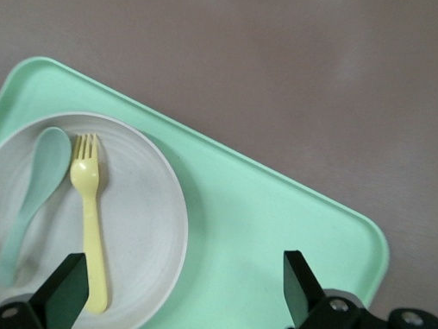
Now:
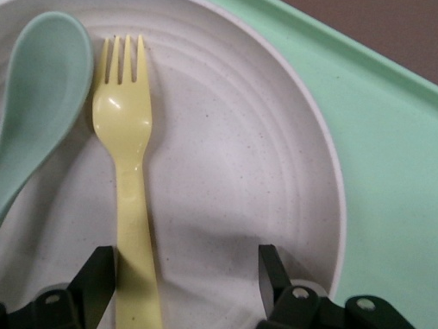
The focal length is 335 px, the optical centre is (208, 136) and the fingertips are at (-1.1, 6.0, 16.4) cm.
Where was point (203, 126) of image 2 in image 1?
[128, 178]
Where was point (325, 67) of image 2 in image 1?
[192, 145]
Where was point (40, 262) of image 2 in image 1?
[47, 250]
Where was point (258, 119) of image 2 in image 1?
[154, 174]
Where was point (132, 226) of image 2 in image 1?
[91, 230]
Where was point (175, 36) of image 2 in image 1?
[112, 134]
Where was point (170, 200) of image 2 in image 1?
[111, 217]
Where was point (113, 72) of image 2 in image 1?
[80, 152]
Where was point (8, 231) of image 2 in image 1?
[31, 233]
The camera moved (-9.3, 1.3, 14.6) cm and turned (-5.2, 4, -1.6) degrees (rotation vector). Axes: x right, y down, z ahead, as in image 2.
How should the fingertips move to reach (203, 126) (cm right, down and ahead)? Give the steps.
Same point in image 1: (128, 178)
Lens distortion: small
Without the rotation = (128, 178) rotated by (5.2, -4, 1.6) degrees = (103, 145)
Parallax in x = 103 − 203 = -100 px
Pixels from centre = 103 − 208 = -105 px
Depth = (focal length × move right − pixels from centre × move ahead) / parallax = (335 × (-9.3) − (-105) × 14.6) / (-100) = (-3115.5 − (-1533)) / (-100) = -1582.5 / (-100) = 15.8 cm
Right of the camera = (x − centre x) × depth / focal length = (203 − 208) × 15.8 / 335 = -0.2 cm
Down from the camera = (y − centre y) × depth / focal length = (126 − 136) × 15.8 / 335 = -0.5 cm
From the fingertips = (right, down, depth) − fingertips = (-0.2, -0.5, 15.8) − (-1.1, 6.0, 16.4) = (0.9, -6.5, -0.6) cm
If I closed now, would that point be between the fingertips? no
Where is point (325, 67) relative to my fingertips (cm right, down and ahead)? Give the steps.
Same point in image 1: (192, 145)
Lens distortion: small
Without the rotation = (192, 145) rotated by (5.2, -4, 1.6) degrees = (169, 114)
Parallax in x = 169 − 325 = -156 px
Pixels from centre = 169 − 208 = -39 px
Depth = (focal length × move right − pixels from centre × move ahead) / parallax = (335 × (-9.3) − (-39) × 14.6) / (-156) = (-3115.5 − (-569.4)) / (-156) = -2546.1 / (-156) = 16.3 cm
Right of the camera = (x − centre x) × depth / focal length = (325 − 208) × 16.3 / 335 = 5.7 cm
Down from the camera = (y − centre y) × depth / focal length = (67 − 136) × 16.3 / 335 = -3.4 cm
From the fingertips = (right, down, depth) − fingertips = (5.7, -3.4, 16.3) − (-1.1, 6.0, 16.4) = (6.8, -9.4, -0.1) cm
If I closed now, would that point be between the fingertips? no
